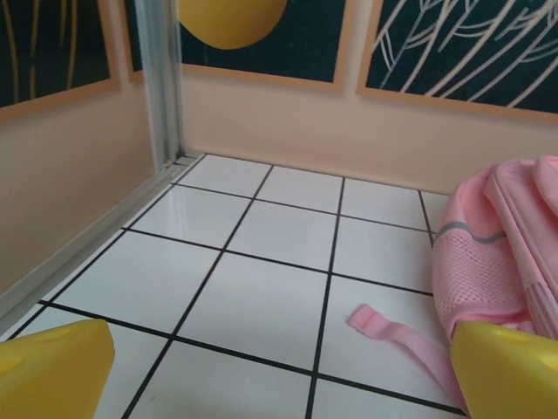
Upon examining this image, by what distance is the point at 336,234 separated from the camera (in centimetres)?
35.6

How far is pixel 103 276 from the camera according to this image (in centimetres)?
28.0

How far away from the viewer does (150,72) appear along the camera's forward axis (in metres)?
0.455

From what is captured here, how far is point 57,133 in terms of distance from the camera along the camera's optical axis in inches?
13.19

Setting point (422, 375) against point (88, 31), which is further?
point (88, 31)

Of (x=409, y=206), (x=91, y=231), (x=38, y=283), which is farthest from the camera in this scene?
(x=409, y=206)

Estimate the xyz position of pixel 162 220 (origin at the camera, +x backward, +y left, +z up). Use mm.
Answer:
(-353, 118, -9)

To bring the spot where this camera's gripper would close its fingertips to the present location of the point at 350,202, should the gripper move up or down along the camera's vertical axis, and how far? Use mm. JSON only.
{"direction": "up", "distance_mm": 46}

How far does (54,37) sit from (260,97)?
24.5cm

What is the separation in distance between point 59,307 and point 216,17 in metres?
0.384

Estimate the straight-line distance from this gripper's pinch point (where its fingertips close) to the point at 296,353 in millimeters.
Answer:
153

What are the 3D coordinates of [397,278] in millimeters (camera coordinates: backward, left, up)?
(-305, -106, -60)

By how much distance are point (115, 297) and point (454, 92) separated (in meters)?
0.436

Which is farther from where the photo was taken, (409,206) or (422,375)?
(409,206)

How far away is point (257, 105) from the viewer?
48.5 centimetres

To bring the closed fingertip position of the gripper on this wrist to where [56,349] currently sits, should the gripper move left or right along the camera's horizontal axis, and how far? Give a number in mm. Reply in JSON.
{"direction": "left", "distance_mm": 50}

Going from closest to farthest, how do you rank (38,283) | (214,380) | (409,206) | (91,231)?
(214,380) → (38,283) → (91,231) → (409,206)

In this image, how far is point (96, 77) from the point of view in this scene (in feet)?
1.242

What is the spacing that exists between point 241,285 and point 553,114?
42.2cm

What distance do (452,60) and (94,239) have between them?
1.461ft

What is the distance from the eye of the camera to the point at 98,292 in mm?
265

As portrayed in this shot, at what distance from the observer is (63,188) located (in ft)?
1.138

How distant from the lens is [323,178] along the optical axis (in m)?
0.462

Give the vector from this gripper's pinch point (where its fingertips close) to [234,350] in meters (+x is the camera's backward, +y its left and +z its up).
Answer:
(-0.138, 0.030, -0.059)

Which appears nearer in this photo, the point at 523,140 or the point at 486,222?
the point at 486,222

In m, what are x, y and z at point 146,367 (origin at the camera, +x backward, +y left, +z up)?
(-0.216, 0.083, -0.099)

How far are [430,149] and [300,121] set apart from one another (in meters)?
0.179
